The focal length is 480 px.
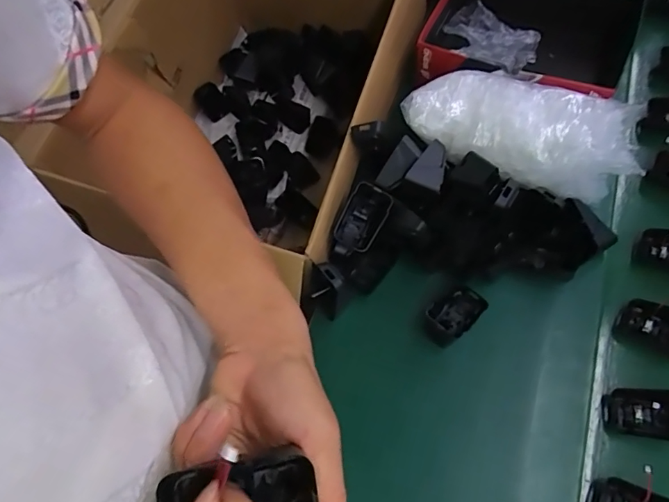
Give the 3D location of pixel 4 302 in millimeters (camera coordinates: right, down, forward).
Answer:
(-140, 22, 210)

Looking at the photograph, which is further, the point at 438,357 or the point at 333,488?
the point at 438,357

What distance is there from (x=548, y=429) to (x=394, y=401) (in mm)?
152

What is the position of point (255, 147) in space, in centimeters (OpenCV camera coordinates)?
(-14.0, -18.4, 85.5)

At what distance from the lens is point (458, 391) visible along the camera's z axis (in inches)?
19.58

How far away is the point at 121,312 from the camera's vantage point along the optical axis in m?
0.263

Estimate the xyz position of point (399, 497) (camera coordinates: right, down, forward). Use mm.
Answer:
(63, 234, 461)

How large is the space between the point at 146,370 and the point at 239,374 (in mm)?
50

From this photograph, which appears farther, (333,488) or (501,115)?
(501,115)

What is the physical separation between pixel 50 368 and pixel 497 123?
1.497 ft

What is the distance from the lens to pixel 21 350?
216mm

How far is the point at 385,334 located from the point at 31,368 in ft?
1.187

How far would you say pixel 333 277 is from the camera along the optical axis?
48.9 centimetres

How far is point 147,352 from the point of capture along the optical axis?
26.7 cm

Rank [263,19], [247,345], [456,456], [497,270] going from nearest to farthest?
[247,345] < [456,456] < [497,270] < [263,19]

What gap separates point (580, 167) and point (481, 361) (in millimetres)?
226

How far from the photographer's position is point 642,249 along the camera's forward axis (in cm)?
55.8

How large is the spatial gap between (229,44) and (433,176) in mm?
586

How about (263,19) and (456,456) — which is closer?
(456,456)

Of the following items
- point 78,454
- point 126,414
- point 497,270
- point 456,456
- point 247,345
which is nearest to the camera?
point 78,454

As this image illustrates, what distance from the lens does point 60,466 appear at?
0.715 ft

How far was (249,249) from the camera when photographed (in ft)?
1.025

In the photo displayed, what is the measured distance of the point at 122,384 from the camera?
9.88 inches
